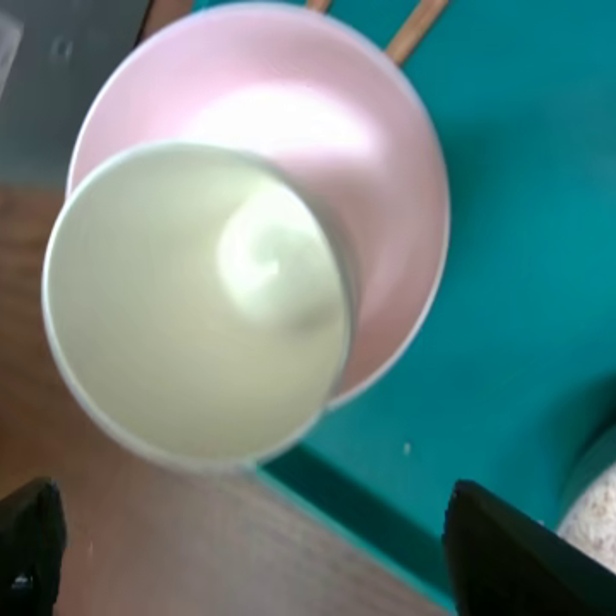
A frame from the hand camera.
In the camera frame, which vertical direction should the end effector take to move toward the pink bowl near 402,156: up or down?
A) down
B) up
B

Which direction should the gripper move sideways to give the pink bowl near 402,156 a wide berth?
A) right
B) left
B

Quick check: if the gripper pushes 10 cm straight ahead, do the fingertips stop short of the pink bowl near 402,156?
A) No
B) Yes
A

